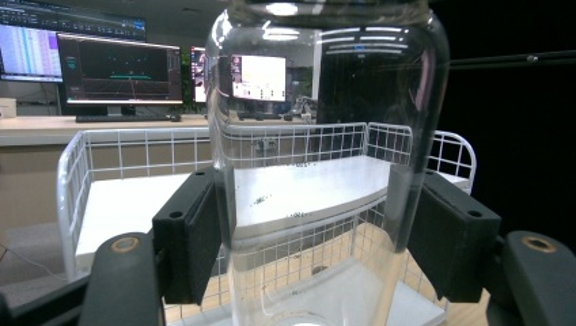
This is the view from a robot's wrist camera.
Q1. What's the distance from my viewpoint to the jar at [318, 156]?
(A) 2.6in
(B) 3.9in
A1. A

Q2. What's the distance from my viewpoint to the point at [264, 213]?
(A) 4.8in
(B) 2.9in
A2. B

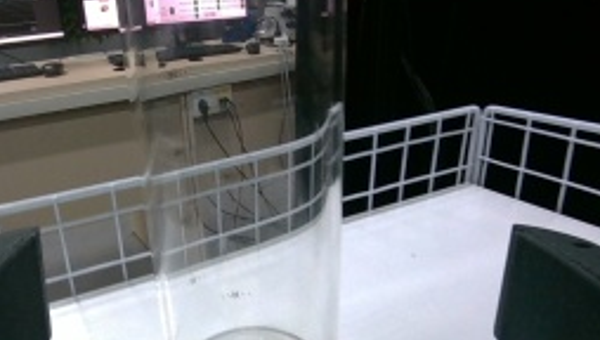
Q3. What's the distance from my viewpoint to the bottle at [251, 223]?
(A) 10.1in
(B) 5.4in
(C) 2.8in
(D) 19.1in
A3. B

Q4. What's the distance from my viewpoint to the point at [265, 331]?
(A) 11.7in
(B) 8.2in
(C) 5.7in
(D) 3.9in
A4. C

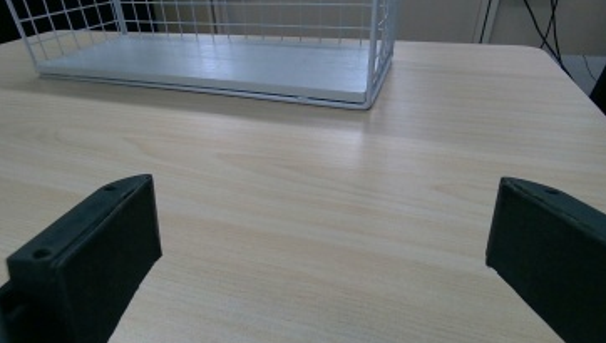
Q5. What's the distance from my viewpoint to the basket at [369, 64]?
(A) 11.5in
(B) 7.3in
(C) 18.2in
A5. A

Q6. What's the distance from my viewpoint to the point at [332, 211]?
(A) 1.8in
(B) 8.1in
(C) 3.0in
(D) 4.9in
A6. B

